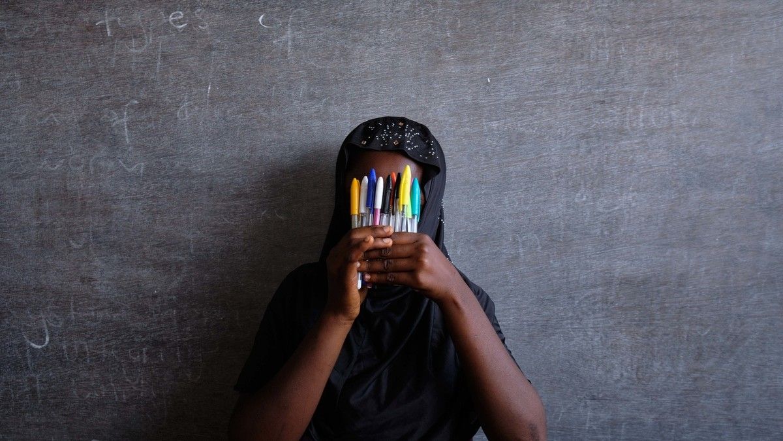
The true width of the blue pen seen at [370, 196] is 1 cm.
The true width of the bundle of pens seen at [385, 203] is 10 cm.
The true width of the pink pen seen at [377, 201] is 1 cm.
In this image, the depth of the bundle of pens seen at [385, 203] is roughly 86 cm.
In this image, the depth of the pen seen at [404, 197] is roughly 85 cm.
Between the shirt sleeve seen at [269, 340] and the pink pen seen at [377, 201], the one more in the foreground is the pink pen.
